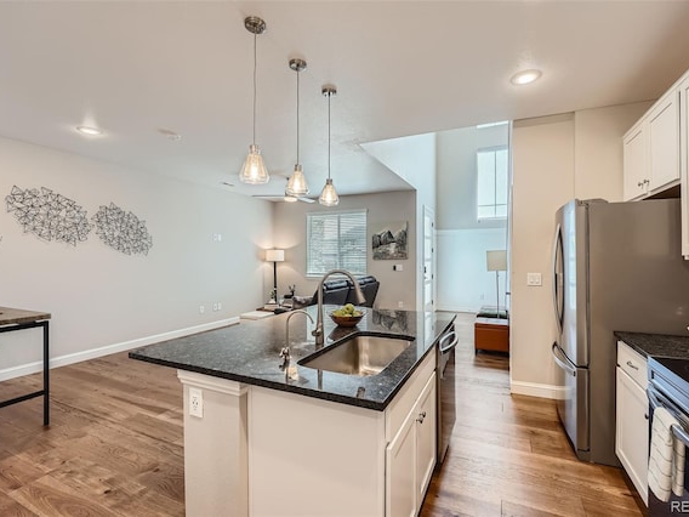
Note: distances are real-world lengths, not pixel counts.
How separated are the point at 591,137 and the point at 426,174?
429 centimetres

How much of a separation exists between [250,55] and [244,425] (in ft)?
6.93

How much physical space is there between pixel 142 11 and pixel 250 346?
1.82 metres

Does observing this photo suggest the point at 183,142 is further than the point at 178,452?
Yes

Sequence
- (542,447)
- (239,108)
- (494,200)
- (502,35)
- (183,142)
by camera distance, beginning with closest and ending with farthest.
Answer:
(502,35) < (542,447) < (239,108) < (183,142) < (494,200)

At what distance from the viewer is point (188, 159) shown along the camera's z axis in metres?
4.40

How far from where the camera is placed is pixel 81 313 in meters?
4.26

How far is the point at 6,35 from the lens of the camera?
6.51ft

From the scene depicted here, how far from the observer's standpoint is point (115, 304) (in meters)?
4.61

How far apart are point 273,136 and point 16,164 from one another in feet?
9.25

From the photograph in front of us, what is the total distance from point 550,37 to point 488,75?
17.8 inches

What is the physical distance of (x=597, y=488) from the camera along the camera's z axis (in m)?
1.79

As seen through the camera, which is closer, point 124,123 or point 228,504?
point 228,504

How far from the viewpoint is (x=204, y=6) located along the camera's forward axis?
170 centimetres

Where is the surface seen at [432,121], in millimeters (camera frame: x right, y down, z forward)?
(832, -1280, 3028)

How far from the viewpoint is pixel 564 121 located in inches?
112

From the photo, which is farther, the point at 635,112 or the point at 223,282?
the point at 223,282

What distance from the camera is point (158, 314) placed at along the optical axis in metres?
5.15

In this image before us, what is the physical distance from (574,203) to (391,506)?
6.78 feet

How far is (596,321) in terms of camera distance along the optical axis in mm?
1988

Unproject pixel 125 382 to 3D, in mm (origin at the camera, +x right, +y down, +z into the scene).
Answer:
(-2263, 1293, 3529)

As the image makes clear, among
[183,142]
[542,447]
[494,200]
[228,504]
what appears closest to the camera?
[228,504]

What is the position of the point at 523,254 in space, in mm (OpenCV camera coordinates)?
(1699, -40, 3008)
